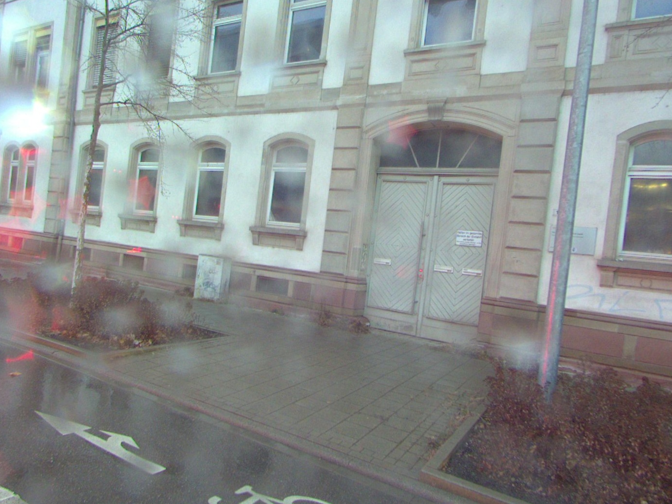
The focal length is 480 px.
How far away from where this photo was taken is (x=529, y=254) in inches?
329

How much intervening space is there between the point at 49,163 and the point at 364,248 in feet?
37.2

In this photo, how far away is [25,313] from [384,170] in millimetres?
7092

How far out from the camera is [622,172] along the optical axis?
7953 millimetres

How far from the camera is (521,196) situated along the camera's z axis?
851 cm

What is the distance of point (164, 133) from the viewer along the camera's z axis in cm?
1283

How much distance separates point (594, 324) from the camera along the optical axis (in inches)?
312

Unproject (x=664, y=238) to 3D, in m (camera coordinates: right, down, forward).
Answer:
(5.04, -0.20, 7.80)

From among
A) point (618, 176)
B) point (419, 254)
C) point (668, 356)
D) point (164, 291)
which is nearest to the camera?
point (668, 356)

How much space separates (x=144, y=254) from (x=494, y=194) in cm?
909

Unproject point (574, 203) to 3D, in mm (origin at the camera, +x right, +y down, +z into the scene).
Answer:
(3892, -766, 8213)

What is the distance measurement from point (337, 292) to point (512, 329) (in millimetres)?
3392

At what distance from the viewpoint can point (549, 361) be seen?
814 centimetres

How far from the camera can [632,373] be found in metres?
7.62

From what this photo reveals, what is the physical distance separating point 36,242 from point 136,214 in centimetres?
442

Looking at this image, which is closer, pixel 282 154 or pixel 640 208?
pixel 640 208

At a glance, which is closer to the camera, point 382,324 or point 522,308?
point 522,308

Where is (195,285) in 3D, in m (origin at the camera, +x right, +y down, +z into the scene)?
(-3.55, 0.81, 11.85)

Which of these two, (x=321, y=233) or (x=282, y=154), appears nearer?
(x=321, y=233)

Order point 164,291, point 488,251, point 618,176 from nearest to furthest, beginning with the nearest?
point 618,176, point 488,251, point 164,291

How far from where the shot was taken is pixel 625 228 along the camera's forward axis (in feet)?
26.4

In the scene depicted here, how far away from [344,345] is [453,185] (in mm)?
3872

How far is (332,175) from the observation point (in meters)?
10.3
